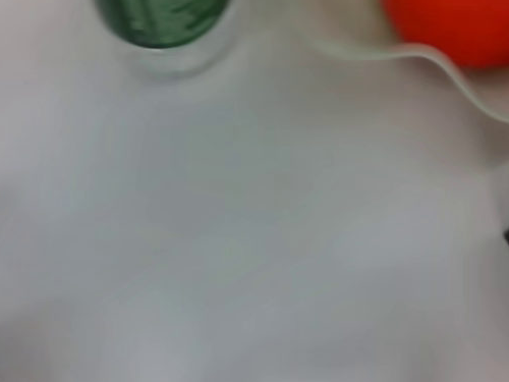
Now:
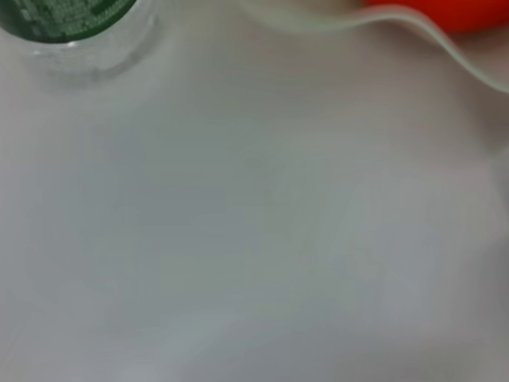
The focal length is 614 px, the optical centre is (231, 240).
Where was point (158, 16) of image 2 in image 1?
[231, 33]
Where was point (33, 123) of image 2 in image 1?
[123, 108]
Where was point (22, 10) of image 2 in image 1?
[132, 21]
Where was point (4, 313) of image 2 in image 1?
[88, 253]
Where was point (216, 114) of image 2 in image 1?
[269, 115]
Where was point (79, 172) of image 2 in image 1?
[156, 150]
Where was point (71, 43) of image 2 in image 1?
[165, 49]
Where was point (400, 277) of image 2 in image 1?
[402, 259]
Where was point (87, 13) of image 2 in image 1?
[181, 28]
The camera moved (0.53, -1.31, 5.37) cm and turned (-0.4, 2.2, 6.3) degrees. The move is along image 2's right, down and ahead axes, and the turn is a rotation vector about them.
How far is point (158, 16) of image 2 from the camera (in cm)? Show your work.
In image 1: (231, 33)
Lens distortion: small
Without the rotation = (231, 33) rotated by (0.4, -2.2, -6.3) degrees = (184, 30)
Disparity in x = 184 - 158 = 26 px
Pixels from centre = 184 - 231 = -47 px
Depth = (focal length * move right - pixels from centre * move ahead) / disparity = (614 * 0.53 - (-47) * 5.37) / 26 = (325.42 - (-252.39)) / 26 = 577.81 / 26 = 22.2 cm
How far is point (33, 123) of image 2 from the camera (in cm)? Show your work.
In image 1: (123, 108)
Lens distortion: small
Without the rotation = (123, 108) rotated by (0.4, -2.2, -6.3) degrees = (84, 117)
Disparity in x = 84 - 33 = 51 px
Pixels from centre = 84 - 231 = -147 px
Depth = (focal length * move right - pixels from centre * move ahead) / disparity = (614 * 0.53 - (-147) * 5.37) / 51 = (325.42 - (-789.39)) / 51 = 1114.81 / 51 = 21.9 cm
